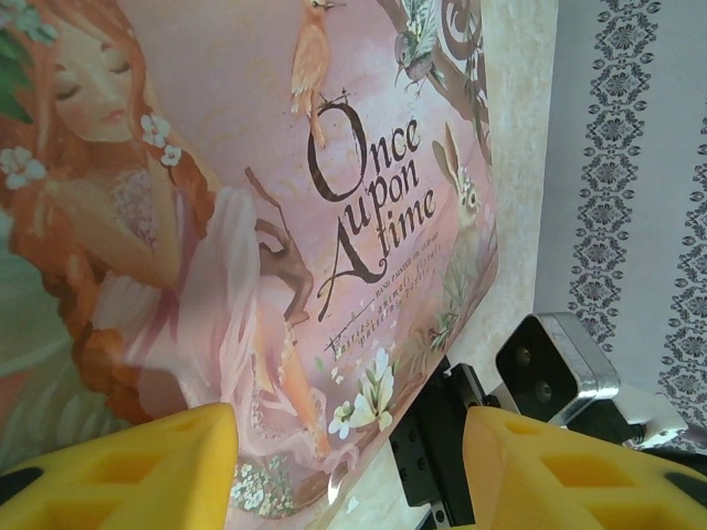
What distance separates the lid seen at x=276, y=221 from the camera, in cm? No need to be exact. 11cm
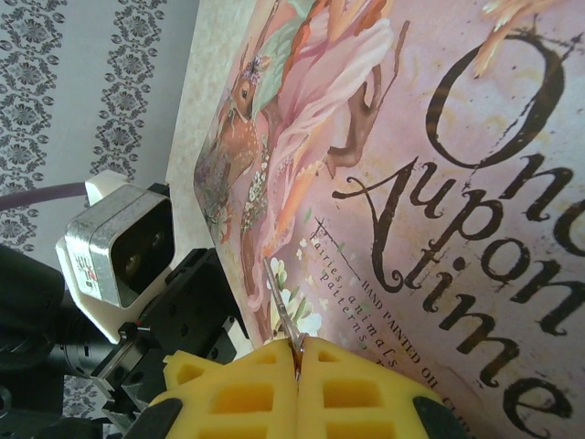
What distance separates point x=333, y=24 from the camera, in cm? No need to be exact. 12cm
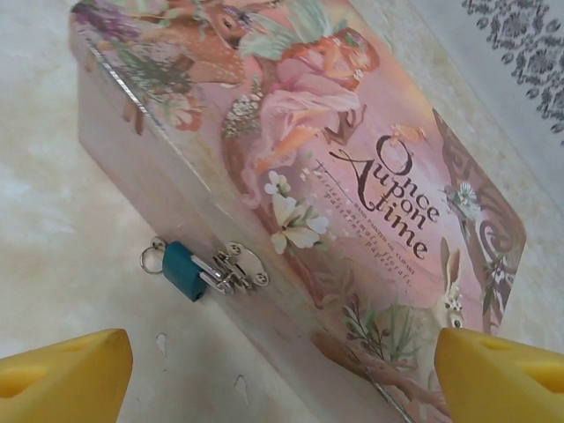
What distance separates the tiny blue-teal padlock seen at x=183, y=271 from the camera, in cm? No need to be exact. 18cm
